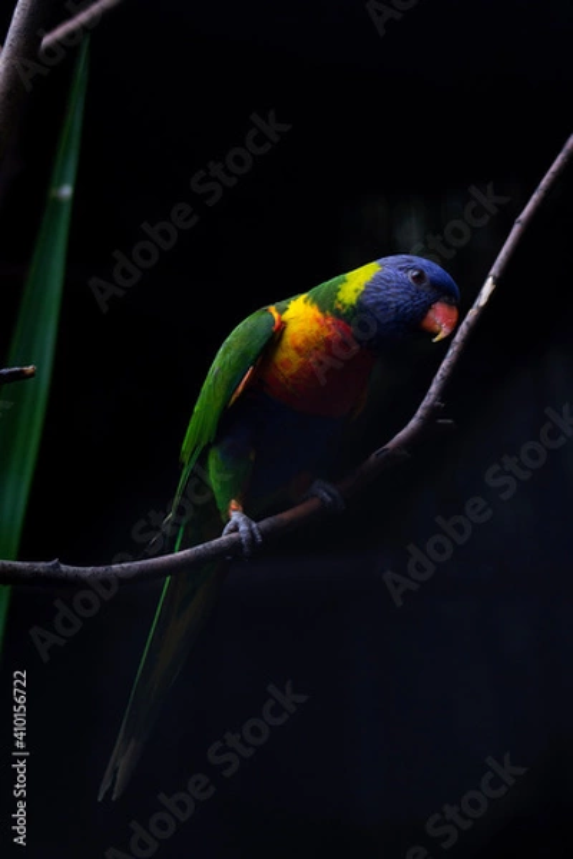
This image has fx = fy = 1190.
So how far away from us is point (373, 689) in this picture?
Options: 14.3 in | 21.3 in
21.3 in
what is distance between the rainbow lorikeet at pixel (272, 440) and point (39, 517)
Options: 4.2 in | 2.6 in | 1.7 in
4.2 in
Quick check: how far is point (111, 735) from point (373, 689)?
Options: 4.7 in | 2.2 in | 1.0 in | 0.5 in
4.7 in
i need the depth for point (39, 517)
Options: 20.0 in | 40.8 in
20.0 in
Quick one: depth of point (111, 735)?
Options: 40.5 in | 19.9 in
19.9 in
What's the camera depth reading for the rainbow lorikeet at pixel (272, 440)?
Options: 13.0 in | 33.5 in | 8.1 in | 20.9 in
20.9 in
Point (178, 307) is less than 39 in from camera, true?
Options: Yes | No
Yes
